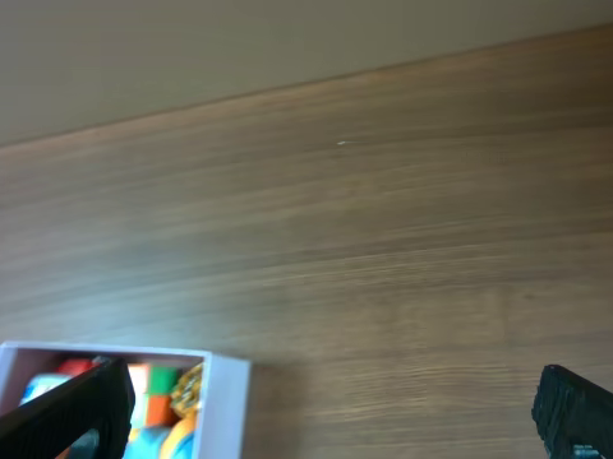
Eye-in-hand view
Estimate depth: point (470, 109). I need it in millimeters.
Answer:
Approximately 452 mm
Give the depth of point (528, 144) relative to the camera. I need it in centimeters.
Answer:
Approximately 42.0 cm
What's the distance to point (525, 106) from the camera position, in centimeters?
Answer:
Approximately 43.7 cm
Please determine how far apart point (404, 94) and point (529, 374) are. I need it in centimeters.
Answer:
Approximately 32.4 cm
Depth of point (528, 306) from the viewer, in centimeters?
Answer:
Approximately 36.2 cm
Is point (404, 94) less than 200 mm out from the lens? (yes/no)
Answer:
No
